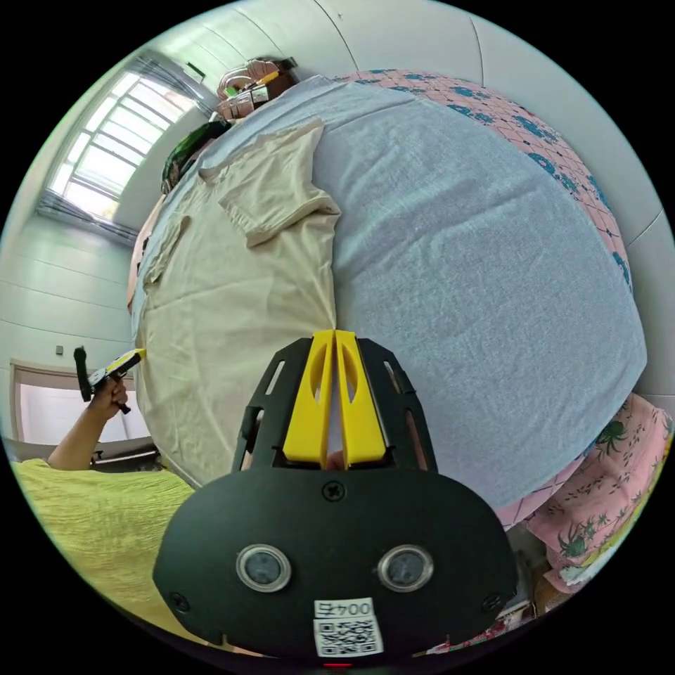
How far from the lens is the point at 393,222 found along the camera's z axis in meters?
0.217

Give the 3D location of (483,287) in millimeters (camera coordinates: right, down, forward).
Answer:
(161, -60, 177)

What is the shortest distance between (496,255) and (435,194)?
11.5cm

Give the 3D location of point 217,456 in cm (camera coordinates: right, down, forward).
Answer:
(-22.7, 21.4, 29.0)

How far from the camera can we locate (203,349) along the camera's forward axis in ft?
1.032

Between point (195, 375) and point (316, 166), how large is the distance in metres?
0.456

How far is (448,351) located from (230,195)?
1.741 ft

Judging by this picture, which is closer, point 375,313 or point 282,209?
point 375,313

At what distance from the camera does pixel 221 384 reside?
28.9 centimetres

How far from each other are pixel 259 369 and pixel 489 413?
0.952ft

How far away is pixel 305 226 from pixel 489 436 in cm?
34.9

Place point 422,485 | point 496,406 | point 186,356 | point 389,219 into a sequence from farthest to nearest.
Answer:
point 186,356 > point 389,219 > point 496,406 > point 422,485

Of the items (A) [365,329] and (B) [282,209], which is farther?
(B) [282,209]

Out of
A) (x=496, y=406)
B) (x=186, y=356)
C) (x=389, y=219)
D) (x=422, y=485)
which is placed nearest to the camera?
(x=422, y=485)

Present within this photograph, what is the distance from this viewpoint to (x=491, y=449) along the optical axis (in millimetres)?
158

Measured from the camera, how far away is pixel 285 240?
0.859ft

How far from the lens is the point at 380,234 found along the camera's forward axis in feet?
0.729

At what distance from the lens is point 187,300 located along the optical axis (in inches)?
14.11

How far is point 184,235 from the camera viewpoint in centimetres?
41.9

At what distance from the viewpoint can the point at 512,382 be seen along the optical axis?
0.158m

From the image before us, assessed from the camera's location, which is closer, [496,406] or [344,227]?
[496,406]

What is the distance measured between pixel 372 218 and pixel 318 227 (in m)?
0.074

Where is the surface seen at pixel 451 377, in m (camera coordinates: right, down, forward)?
(0.120, 0.037, 0.185)
